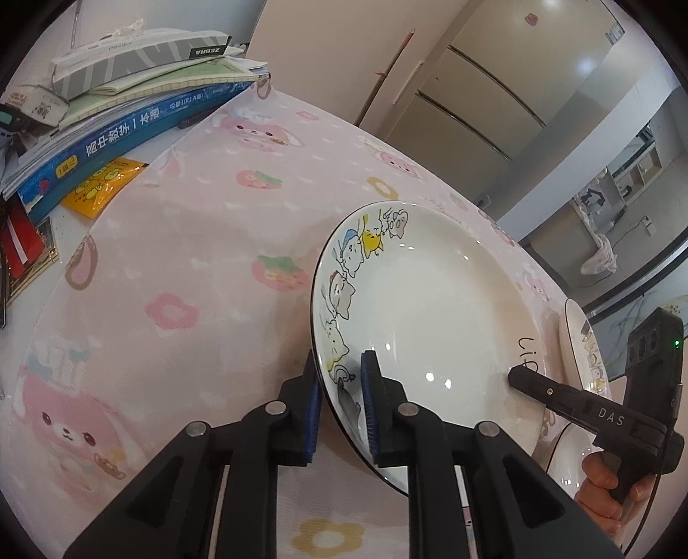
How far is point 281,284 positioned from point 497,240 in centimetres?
29.8

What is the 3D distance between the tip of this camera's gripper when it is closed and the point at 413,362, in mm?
50

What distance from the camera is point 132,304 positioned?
0.10 metres

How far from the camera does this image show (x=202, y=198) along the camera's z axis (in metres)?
0.15

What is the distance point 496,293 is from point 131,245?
0.27 meters

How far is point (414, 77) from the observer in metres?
0.83

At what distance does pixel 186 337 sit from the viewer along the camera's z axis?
0.350 feet

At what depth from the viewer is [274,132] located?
0.21 meters

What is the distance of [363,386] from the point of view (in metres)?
0.10

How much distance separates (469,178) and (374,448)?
48.83 inches

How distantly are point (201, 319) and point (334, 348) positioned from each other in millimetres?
66

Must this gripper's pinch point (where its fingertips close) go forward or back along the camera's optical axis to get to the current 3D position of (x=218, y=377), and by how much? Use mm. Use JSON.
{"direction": "back", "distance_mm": 25}

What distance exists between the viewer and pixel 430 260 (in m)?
0.20

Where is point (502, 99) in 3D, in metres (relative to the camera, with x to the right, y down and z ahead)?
(0.618, -0.743, 0.684)

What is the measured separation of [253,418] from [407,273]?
144mm

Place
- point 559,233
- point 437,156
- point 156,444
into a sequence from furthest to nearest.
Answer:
1. point 559,233
2. point 437,156
3. point 156,444

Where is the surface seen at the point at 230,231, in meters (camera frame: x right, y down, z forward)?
(-0.067, -0.035, 0.144)

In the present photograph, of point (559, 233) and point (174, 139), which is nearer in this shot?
point (174, 139)

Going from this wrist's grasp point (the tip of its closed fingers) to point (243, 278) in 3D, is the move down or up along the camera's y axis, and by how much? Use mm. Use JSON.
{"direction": "up", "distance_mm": 41}

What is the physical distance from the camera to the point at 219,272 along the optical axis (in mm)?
129

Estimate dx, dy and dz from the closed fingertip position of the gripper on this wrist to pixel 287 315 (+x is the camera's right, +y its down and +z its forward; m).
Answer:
(-0.029, -0.021, 0.005)

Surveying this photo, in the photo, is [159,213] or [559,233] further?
[559,233]

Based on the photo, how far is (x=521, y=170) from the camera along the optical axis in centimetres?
113.9

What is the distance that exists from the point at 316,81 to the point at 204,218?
145.7cm

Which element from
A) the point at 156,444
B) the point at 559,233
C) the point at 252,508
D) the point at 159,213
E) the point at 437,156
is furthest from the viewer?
the point at 559,233

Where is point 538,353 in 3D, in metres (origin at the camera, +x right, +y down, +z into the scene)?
(0.165, 0.054, 0.174)

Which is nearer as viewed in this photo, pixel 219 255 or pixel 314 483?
pixel 314 483
